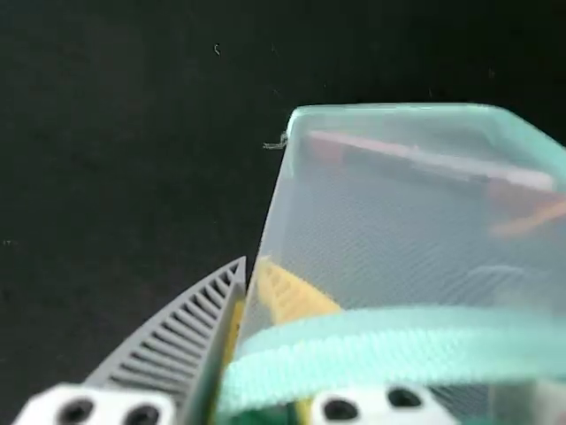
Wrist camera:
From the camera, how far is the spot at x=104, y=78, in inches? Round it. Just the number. 10
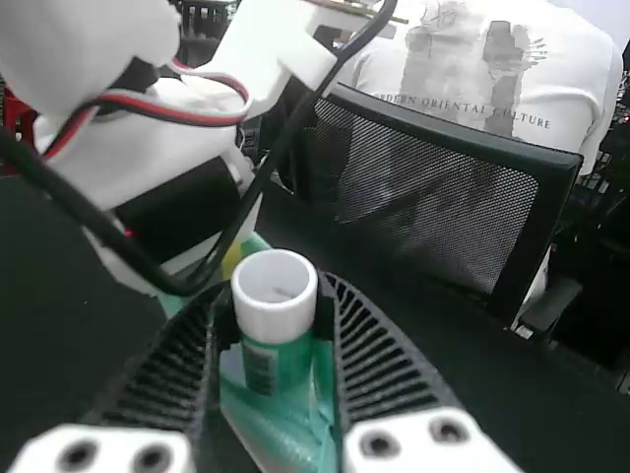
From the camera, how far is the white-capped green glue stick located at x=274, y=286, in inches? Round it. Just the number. 5
